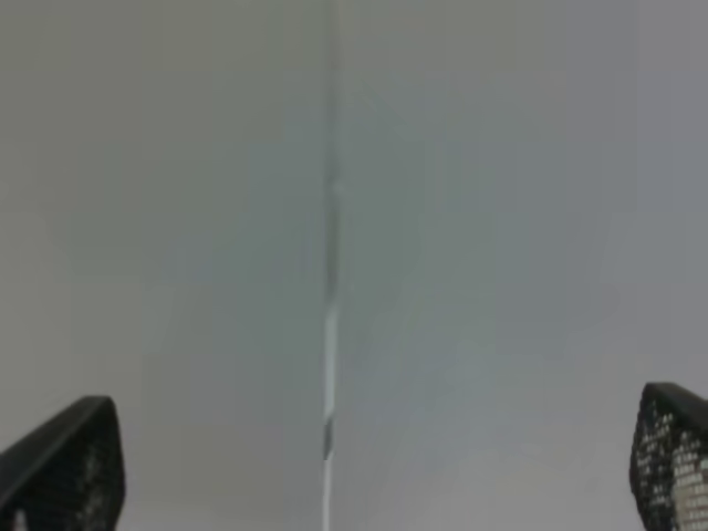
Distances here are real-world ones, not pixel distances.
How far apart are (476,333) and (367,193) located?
0.369ft

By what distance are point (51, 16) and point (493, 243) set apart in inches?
11.33

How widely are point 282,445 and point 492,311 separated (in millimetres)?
164

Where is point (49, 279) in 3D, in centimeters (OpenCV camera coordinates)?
(-19.0, 0.8, 42.1)

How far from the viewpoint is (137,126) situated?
0.396m

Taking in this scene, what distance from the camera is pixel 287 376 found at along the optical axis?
1.424 ft

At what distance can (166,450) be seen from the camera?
0.451m

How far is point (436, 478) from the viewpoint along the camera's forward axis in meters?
0.451

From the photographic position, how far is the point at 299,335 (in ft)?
1.400

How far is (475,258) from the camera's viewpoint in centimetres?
41.2

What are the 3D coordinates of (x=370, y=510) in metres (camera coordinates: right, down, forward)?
(0.009, 0.165, 0.458)

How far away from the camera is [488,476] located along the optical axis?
1.482ft

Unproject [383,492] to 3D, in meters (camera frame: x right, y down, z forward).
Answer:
(0.018, 0.152, 0.454)

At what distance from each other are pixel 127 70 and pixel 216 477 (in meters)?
0.265

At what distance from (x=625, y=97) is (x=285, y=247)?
0.705 ft

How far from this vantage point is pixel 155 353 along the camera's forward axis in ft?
1.417

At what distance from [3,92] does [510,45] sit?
29.2cm

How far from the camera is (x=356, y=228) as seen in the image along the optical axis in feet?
1.337
